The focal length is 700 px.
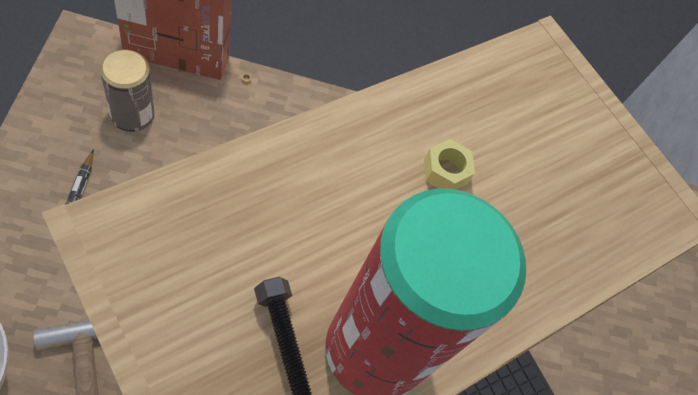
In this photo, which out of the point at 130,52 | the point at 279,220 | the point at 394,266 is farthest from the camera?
the point at 130,52

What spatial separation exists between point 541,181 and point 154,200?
8.94 inches

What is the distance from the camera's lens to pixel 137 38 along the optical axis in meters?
1.077

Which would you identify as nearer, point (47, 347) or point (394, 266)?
point (394, 266)

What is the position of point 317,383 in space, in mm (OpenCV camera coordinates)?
(-16, 92, 345)

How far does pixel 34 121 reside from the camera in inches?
41.08

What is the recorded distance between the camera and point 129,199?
0.370 m

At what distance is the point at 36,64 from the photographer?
1.088 metres

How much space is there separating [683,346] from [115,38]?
1021 mm

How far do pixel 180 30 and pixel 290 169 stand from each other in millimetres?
723

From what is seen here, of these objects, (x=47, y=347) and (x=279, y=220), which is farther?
(x=47, y=347)

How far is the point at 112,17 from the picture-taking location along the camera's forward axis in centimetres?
201.2

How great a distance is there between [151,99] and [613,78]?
5.587 feet

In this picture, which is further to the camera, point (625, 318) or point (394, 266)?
point (625, 318)

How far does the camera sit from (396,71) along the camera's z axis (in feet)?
6.932

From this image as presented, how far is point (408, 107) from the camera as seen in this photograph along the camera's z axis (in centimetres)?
43.1

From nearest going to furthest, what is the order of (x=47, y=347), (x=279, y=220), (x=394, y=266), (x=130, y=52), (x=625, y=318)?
(x=394, y=266), (x=279, y=220), (x=47, y=347), (x=130, y=52), (x=625, y=318)

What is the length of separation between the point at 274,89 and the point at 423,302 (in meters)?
0.954

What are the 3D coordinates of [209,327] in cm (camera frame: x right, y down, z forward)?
(-7.0, 6.5, 34.8)

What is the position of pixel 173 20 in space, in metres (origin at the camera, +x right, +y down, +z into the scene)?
(-0.259, -0.260, 1.028)

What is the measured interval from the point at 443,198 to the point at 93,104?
94.0cm

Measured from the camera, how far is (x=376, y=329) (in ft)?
0.867

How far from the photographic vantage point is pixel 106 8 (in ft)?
6.635
